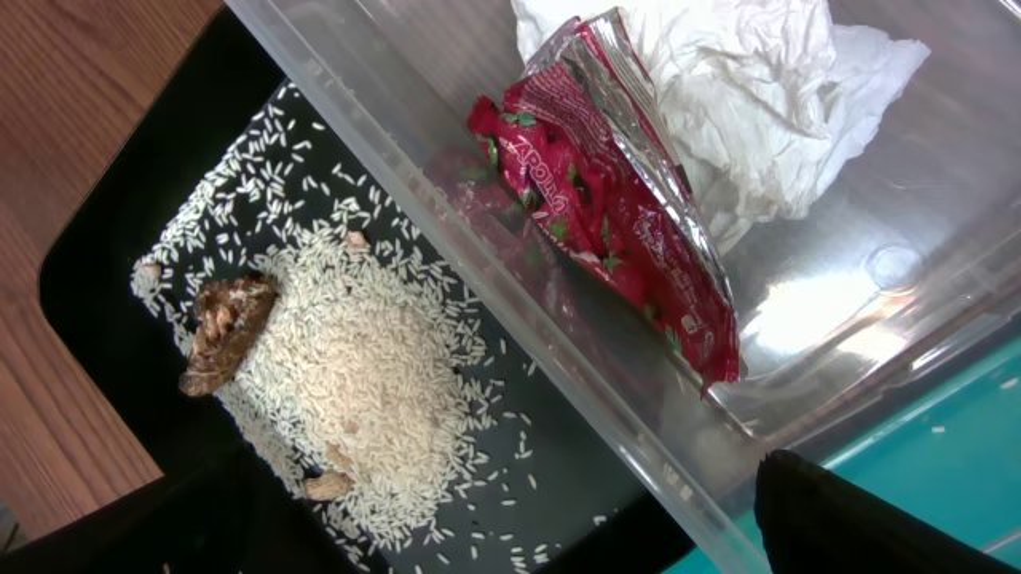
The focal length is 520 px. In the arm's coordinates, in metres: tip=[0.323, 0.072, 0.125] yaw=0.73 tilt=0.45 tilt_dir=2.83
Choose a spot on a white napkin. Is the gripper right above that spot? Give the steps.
White napkin: at (777, 82)
Going straight down, the gripper lands at: (579, 347)
Error right in the image ~ 0.065 m
Error up in the image ~ 0.095 m
Image right, in the arm's axes = (cos(yaw), sin(yaw)) = (cos(0.73), sin(0.73)) = (0.745, 0.667)
Image up, in the arm's axes = (-sin(yaw), cos(yaw)) = (-0.667, 0.745)
Move = error right * image right + error up * image up = 0.065 * (0.745, 0.667) + 0.095 * (-0.667, 0.745) = (-0.015, 0.114) m
Goal = tip + move = (0.323, 0.072) + (-0.015, 0.114) = (0.308, 0.186) m
Length of the move = sqrt((-0.015)**2 + 0.114**2) = 0.115 m
Lined up (within 0.02 m)? 0.115 >= 0.02, so no
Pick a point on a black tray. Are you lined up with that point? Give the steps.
Black tray: at (225, 82)
Going straight down, the gripper lands at: (579, 347)
Error right in the image ~ -0.156 m
Error up in the image ~ 0.114 m
Image right, in the arm's axes = (cos(yaw), sin(yaw)) = (cos(0.73), sin(0.73)) = (0.745, 0.667)
Image up, in the arm's axes = (-sin(yaw), cos(yaw)) = (-0.667, 0.745)
Move = error right * image right + error up * image up = -0.156 * (0.745, 0.667) + 0.114 * (-0.667, 0.745) = (-0.192, -0.019) m
Goal = tip + move = (0.323, 0.072) + (-0.192, -0.019) = (0.131, 0.053) m
Length of the move = sqrt((-0.192)**2 + (-0.019)**2) = 0.193 m
Lined up (within 0.02 m)? 0.193 >= 0.02, so no
